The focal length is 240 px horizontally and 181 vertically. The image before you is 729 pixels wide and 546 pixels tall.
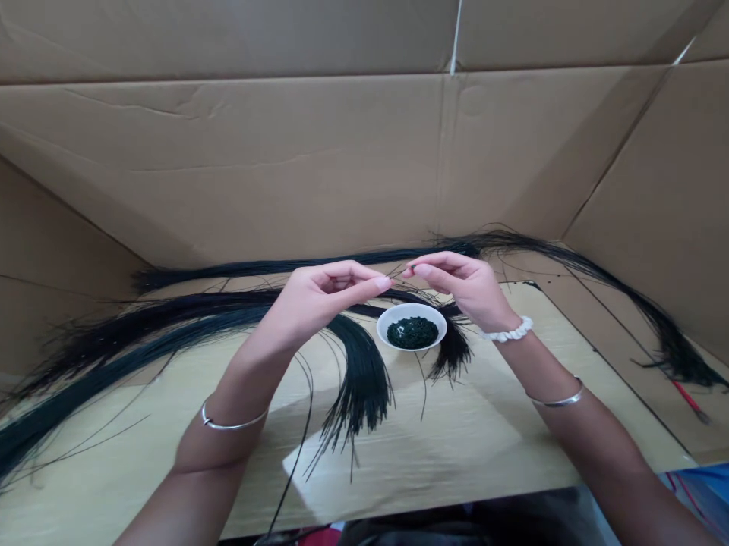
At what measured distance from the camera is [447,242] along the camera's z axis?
0.601 metres

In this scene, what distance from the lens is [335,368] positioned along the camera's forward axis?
1.312 ft

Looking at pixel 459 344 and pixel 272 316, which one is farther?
pixel 459 344

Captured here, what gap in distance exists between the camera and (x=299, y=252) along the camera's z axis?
66.0 cm

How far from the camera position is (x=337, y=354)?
1.378 feet

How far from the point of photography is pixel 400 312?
443 mm

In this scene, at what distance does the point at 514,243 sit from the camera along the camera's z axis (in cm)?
59.0

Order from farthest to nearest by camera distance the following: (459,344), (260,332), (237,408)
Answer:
(459,344) → (237,408) → (260,332)

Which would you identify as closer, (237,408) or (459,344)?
(237,408)

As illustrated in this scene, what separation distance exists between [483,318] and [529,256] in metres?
0.468

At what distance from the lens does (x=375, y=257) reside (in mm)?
655

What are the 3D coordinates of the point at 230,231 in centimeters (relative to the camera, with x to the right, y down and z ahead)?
(-29.9, -12.6, 61.1)

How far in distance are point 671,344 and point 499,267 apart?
339 millimetres

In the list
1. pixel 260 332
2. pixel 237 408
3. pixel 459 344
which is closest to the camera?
pixel 260 332

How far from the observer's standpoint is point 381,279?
20.7 cm

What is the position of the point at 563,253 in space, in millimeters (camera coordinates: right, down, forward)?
(520, -70, 544)

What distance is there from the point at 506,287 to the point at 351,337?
36.4cm

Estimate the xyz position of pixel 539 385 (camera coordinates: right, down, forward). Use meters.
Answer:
(0.181, 0.155, 0.217)

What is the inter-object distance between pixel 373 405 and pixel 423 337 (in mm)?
151

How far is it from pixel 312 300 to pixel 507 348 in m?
0.211

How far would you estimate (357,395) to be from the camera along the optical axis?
356 mm

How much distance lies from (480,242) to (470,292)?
0.427m

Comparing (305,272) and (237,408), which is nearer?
(305,272)
